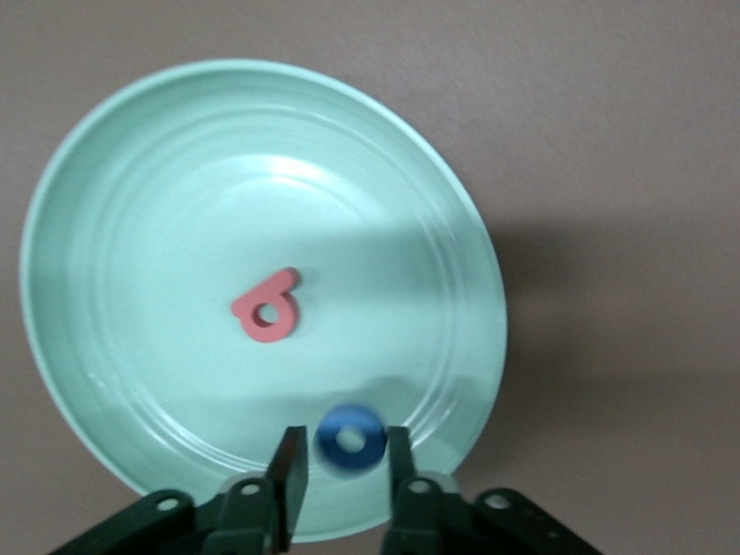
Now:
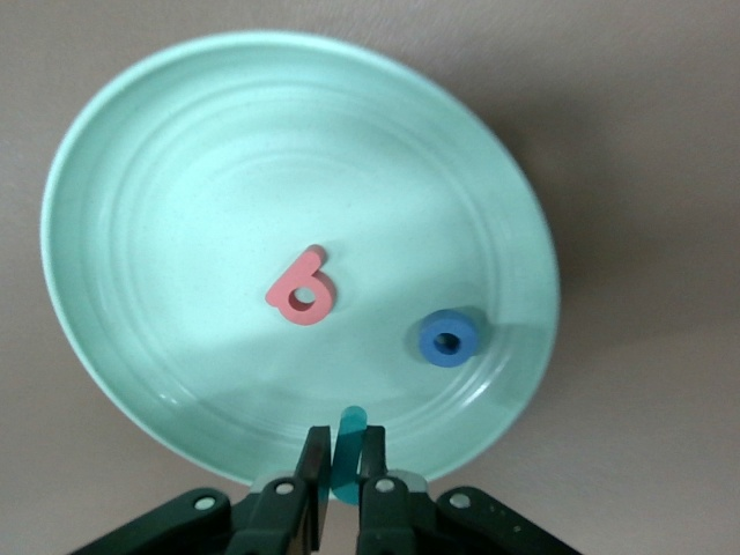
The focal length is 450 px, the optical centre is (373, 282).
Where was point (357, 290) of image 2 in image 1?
[319, 320]
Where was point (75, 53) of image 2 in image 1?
[120, 54]
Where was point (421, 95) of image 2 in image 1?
[412, 145]
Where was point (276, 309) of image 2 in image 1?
[238, 320]
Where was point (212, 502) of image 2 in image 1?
on the gripper
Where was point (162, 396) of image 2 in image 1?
[98, 388]
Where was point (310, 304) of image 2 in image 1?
[271, 324]
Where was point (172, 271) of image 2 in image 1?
[148, 263]
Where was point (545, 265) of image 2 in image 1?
[497, 320]
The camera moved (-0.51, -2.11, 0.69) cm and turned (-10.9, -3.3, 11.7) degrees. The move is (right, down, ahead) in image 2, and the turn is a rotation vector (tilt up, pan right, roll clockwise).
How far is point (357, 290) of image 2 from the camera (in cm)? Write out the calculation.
Same point in image 1: (319, 320)
Lens distortion: small
Corrected for the turn = (319, 320) rotated by (10.9, 3.3, -11.7) degrees = (345, 242)
Disparity in y = 242 - 290 = -48 px
Pixels from centre = 242 - 282 = -40 px
Depth = (focal length * move down - pixels from centre * move ahead) / disparity = (450 * (-2.11) - (-40) * 0.69) / (-48) = (-949.5 - (-27.6)) / (-48) = -921.9 / (-48) = 19.2 cm
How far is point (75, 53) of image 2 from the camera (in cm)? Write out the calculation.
Same point in image 1: (120, 54)
Lens distortion: small
Corrected for the turn = (120, 54) rotated by (10.9, 3.3, -11.7) degrees = (75, 6)
Disparity in y = 6 - 53 = -47 px
Pixels from centre = 6 - 282 = -276 px
Depth = (focal length * move down - pixels from centre * move ahead) / disparity = (450 * (-2.11) - (-276) * 0.69) / (-47) = (-949.5 - (-190.44)) / (-47) = -759.06 / (-47) = 16.2 cm
